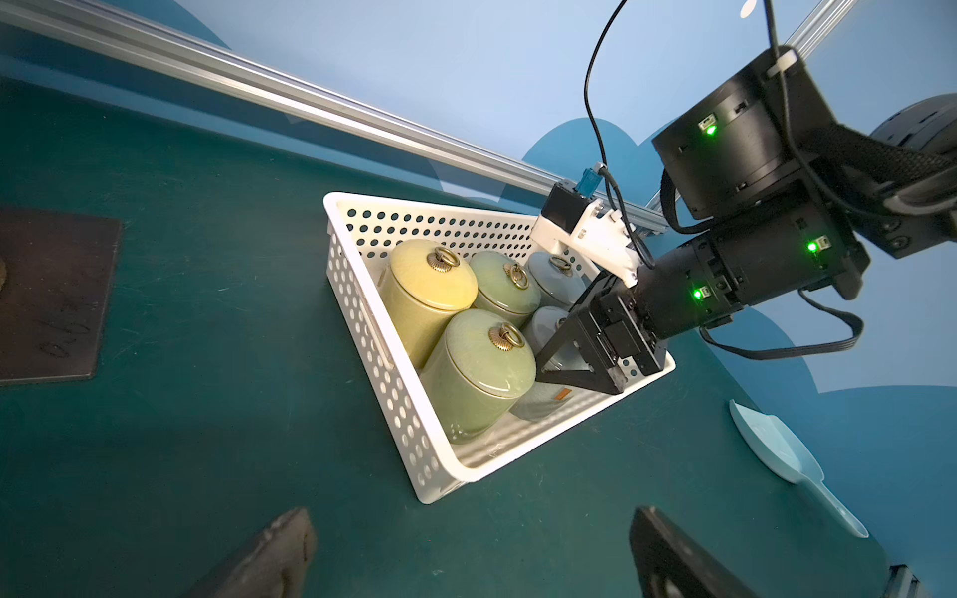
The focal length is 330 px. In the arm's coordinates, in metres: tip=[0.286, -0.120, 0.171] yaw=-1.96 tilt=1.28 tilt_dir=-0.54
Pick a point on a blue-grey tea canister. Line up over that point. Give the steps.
Blue-grey tea canister: at (541, 406)
Where the gripper would land: (356, 597)
Error right in the image ≈ 0.133 m
Error up in the image ≈ 0.137 m
Image right, in the arm's axes = (cos(yaw), sin(yaw)) = (cos(-1.96), sin(-1.96)) = (-0.379, -0.925)
Image up, in the arm's axes = (-sin(yaw), cos(yaw)) = (0.925, -0.379)
Move = error right · image right + error up · image up = 0.133 · (-0.379, -0.925) + 0.137 · (0.925, -0.379) = (0.076, -0.175) m
Goal = tip + move = (0.286, -0.120) + (0.076, -0.175) = (0.362, -0.295) m
Distance to move = √(0.076² + (-0.175)²) = 0.191 m
Already lined up (within 0.02 m)? 0.191 ≥ 0.02, so no
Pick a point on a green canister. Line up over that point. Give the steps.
Green canister: at (476, 373)
Where the gripper would land: (356, 597)
Error right in the image ≈ 0.039 m
Error up in the image ≈ 0.108 m
Image right, in the arm's axes = (cos(yaw), sin(yaw)) = (cos(-1.96), sin(-1.96)) = (-0.379, -0.925)
Image up, in the arm's axes = (-sin(yaw), cos(yaw)) = (0.925, -0.379)
Move = error right · image right + error up · image up = 0.039 · (-0.379, -0.925) + 0.108 · (0.925, -0.379) = (0.085, -0.077) m
Goal = tip + move = (0.286, -0.120) + (0.085, -0.077) = (0.371, -0.197) m
Distance to move = √(0.085² + (-0.077)²) = 0.115 m
Already lined up (within 0.02 m)? 0.115 ≥ 0.02, so no
